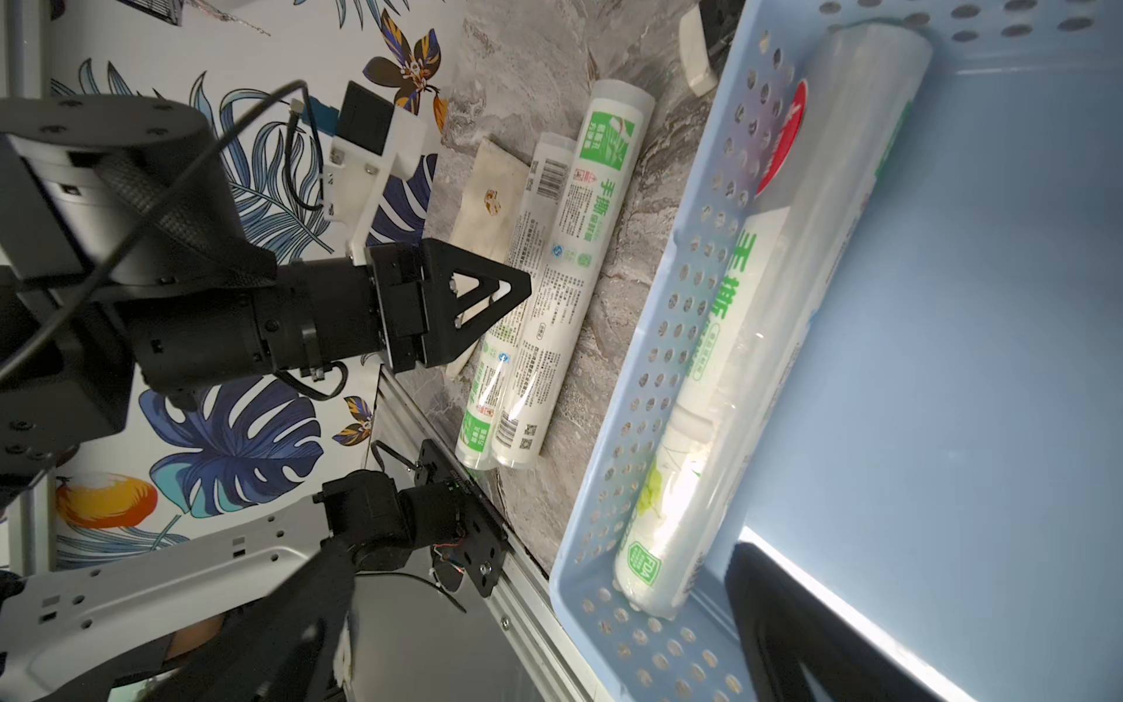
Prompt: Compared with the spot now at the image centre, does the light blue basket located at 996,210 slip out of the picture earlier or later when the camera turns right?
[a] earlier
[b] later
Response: b

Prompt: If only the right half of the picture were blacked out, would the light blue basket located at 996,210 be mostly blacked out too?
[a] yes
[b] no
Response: a

